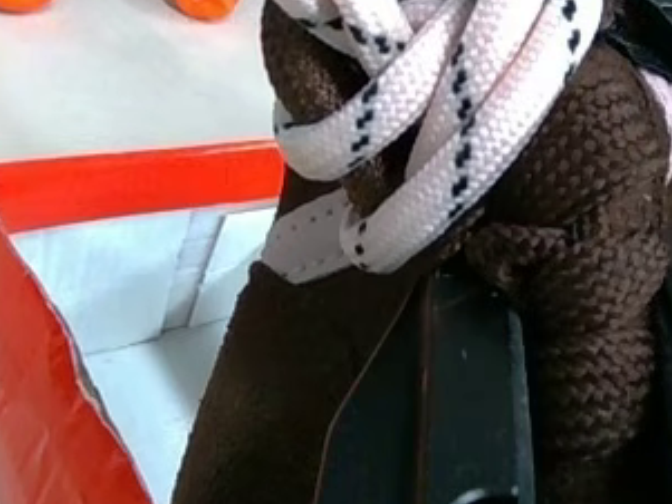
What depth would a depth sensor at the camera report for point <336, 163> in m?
0.076 meters
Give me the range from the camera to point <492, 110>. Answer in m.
0.067 meters
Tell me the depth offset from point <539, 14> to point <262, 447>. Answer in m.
0.030 meters
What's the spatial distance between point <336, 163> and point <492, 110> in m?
0.015 meters
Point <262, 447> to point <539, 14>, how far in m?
0.056 meters
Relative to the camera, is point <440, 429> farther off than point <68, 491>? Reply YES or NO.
NO
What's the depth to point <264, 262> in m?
0.108 meters
